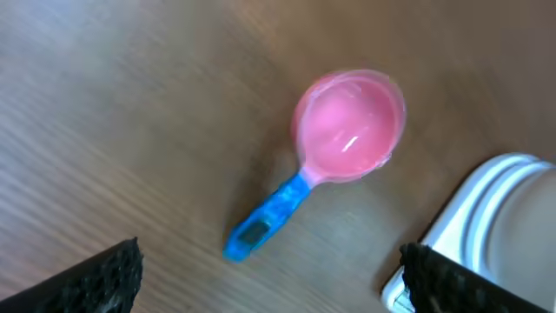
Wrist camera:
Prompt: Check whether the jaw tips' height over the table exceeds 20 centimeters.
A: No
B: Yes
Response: A

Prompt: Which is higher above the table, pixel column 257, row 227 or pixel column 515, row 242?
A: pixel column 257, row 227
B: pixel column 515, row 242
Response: B

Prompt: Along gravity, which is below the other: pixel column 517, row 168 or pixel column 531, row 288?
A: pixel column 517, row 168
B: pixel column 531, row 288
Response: A

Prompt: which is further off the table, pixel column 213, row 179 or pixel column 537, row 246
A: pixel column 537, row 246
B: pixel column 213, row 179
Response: A

